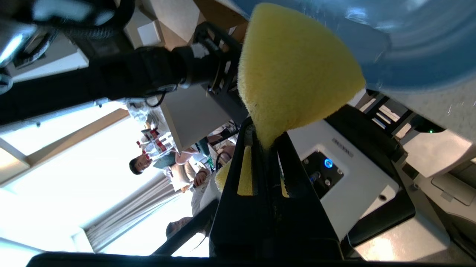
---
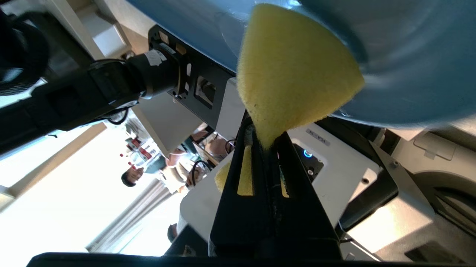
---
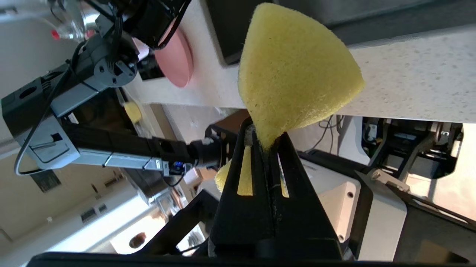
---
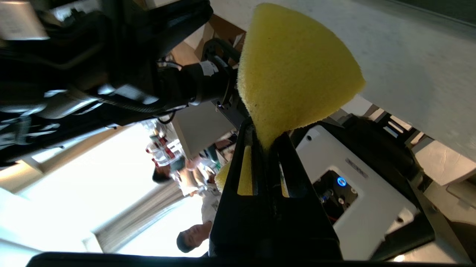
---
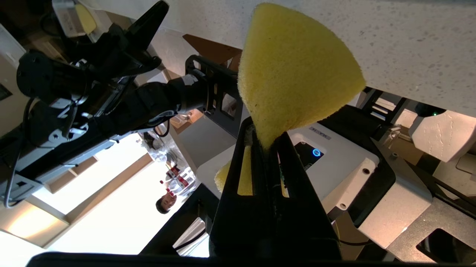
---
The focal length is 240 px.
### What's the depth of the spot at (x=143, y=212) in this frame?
About 386.9 centimetres

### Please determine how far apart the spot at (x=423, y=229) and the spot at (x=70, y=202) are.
About 422.4 centimetres

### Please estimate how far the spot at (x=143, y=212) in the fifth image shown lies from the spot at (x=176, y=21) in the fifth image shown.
About 392.5 centimetres

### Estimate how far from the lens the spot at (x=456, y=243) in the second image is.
About 32.2 centimetres

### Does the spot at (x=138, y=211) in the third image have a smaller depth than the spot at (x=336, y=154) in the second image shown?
No

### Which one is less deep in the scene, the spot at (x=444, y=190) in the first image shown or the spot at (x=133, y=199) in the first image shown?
The spot at (x=444, y=190) in the first image shown

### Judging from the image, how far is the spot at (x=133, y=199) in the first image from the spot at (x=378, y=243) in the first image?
About 457.5 centimetres

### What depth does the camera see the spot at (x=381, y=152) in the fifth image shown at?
About 40.0 centimetres

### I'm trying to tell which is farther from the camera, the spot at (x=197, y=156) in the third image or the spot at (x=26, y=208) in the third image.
The spot at (x=26, y=208) in the third image

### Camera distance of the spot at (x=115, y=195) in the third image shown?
About 346.7 centimetres

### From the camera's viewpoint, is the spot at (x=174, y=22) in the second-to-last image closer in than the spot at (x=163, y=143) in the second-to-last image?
Yes

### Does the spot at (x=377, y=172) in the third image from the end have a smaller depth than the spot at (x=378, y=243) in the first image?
No

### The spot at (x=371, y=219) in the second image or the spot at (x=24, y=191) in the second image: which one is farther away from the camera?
The spot at (x=24, y=191) in the second image

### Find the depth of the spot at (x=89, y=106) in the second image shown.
About 37.3 centimetres

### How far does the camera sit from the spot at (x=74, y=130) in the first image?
About 350.2 centimetres

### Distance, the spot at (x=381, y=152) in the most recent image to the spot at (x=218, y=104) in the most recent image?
About 37.6 centimetres

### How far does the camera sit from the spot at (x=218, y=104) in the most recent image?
About 61.4 centimetres

